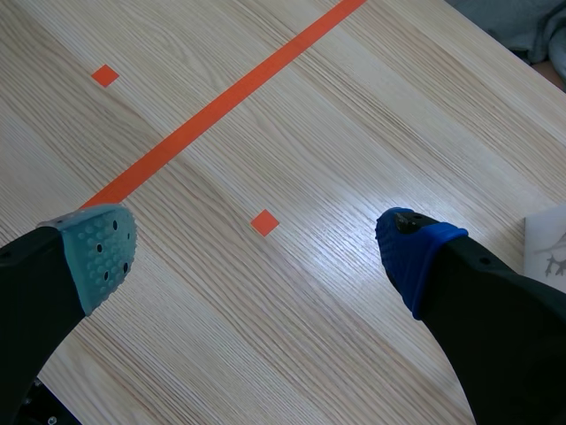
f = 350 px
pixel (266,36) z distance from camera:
39.2 cm
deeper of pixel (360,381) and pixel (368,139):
Pixel (368,139)
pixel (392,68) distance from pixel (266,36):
15.2 cm
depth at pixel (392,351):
30.8 cm
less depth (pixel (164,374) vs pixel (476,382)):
Pixel (476,382)
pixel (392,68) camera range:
40.8 cm
